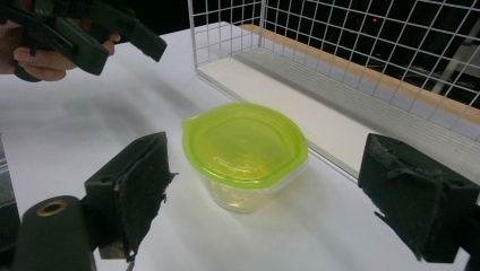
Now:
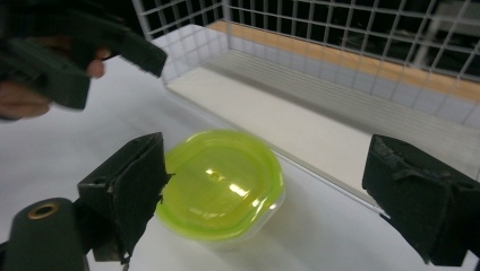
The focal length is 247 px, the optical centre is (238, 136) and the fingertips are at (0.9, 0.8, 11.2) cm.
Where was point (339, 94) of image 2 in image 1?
[359, 100]
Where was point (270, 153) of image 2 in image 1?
[296, 128]
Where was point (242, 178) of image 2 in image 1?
[267, 147]
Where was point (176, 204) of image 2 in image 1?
[204, 155]
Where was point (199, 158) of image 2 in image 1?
[229, 124]
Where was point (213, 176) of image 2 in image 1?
[240, 140]
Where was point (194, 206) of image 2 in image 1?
[221, 160]
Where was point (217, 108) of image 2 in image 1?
[243, 94]
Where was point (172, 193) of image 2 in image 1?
[202, 144]
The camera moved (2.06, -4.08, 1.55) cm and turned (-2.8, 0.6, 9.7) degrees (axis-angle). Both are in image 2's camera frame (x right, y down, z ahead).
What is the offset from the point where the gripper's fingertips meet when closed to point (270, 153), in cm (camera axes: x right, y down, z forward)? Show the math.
Same point in image 1: (296, 128)
Lens distortion: small
Without the rotation = (296, 128) rotated by (2.8, -0.6, -9.7) degrees = (290, 107)
Disparity in y = 107 - 153 = -46 px
Pixels from centre = 107 - 136 = -29 px
Depth = (focal length * move down - pixels from centre * move ahead) / disparity = (247 * (-4.08) - (-29) * 1.55) / (-46) = (-1007.76 - (-44.95)) / (-46) = -962.81 / (-46) = 20.9 cm
Right of the camera = (x - centre x) * depth / focal length = (270 - 238) * 20.9 / 247 = 2.7 cm
Down from the camera = (y - centre y) * depth / focal length = (153 - 136) * 20.9 / 247 = 1.4 cm
Offset = (right, down, depth) - fingertips = (2.7, 1.4, 20.9) - (0.9, 0.8, 11.2) = (1.8, 0.6, 9.7) cm
Between the fingers? no
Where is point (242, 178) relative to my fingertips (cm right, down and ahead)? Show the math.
Same point in image 1: (267, 147)
Lens distortion: small
Without the rotation = (267, 147) rotated by (2.8, -0.6, -9.7) degrees = (265, 130)
Disparity in y = 130 - 178 = -48 px
Pixels from centre = 130 - 136 = -6 px
Depth = (focal length * move down - pixels from centre * move ahead) / disparity = (247 * (-4.08) - (-6) * 1.55) / (-48) = (-1007.76 - (-9.3)) / (-48) = -998.46 / (-48) = 20.8 cm
Right of the camera = (x - centre x) * depth / focal length = (242 - 238) * 20.8 / 247 = 0.3 cm
Down from the camera = (y - centre y) * depth / focal length = (178 - 136) * 20.8 / 247 = 3.5 cm
Offset = (right, down, depth) - fingertips = (0.3, 3.5, 20.8) - (0.9, 0.8, 11.2) = (-0.6, 2.7, 9.6) cm
Between the fingers? no
